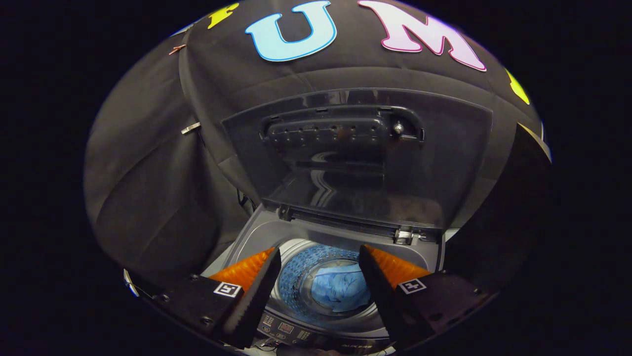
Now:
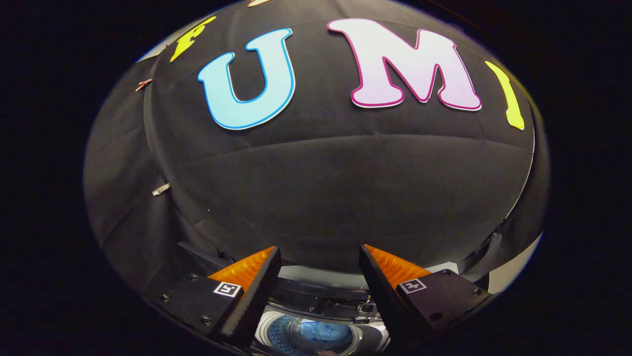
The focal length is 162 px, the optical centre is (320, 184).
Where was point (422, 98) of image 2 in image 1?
[437, 52]
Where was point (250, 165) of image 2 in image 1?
[291, 90]
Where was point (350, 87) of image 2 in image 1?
[380, 37]
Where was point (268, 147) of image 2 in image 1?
[311, 73]
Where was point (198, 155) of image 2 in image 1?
[238, 88]
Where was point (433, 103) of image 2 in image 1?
[446, 56]
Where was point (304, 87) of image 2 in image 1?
[344, 33]
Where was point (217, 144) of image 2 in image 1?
[261, 75]
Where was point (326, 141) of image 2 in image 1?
[362, 69]
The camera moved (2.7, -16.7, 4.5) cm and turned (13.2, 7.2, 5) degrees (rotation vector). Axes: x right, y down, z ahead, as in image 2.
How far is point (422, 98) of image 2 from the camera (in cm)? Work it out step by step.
Same point in image 1: (437, 52)
Lens distortion: too large to triangulate
Depth ≈ 24.8 cm
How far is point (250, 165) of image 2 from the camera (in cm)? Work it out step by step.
Same point in image 1: (291, 90)
Lens distortion: too large to triangulate
Depth ≈ 43.2 cm
